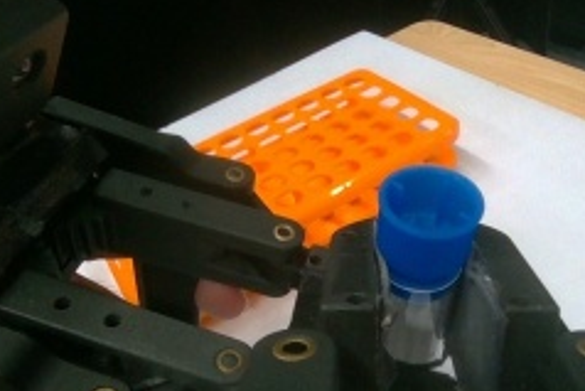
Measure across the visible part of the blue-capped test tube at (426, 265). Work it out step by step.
True size: about 1.2 cm
Opposite edges: (380, 253), (461, 275)
Apparent size = sqrt((461 - 380)^2 + (275 - 253)^2) = 84 px
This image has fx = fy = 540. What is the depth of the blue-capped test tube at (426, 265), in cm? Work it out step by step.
Depth = focal length * true size / apparent size = 540 * 1.2 / 84 = 7.7 cm
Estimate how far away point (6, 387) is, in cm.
9.8
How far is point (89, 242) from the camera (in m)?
0.14
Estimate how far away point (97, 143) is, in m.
0.14
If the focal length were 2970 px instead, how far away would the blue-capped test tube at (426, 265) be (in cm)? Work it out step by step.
Depth = focal length * true size / apparent size = 2970 * 1.2 / 84 = 42.4 cm
